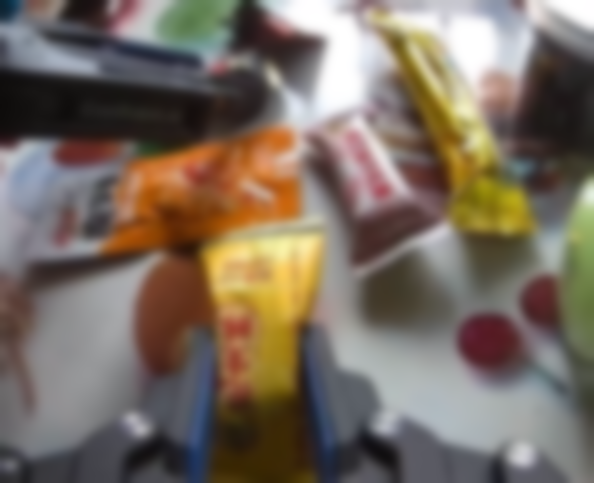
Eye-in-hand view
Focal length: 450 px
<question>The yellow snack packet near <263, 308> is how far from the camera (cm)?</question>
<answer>The camera is 11 cm from the yellow snack packet near <263, 308>.</answer>
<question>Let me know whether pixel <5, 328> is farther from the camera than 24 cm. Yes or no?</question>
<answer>no</answer>
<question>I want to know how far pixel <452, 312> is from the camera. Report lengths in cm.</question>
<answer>About 14 cm from the camera.</answer>
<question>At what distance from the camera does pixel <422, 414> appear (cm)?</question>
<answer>Close to 12 cm.</answer>
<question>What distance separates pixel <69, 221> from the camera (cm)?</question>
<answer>The depth is 18 cm.</answer>
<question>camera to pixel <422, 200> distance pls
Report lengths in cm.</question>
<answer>The depth is 16 cm.</answer>
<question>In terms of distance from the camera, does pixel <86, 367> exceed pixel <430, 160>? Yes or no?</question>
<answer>no</answer>
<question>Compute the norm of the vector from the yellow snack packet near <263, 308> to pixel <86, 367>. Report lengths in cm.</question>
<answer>Around 8 cm, point to point.</answer>
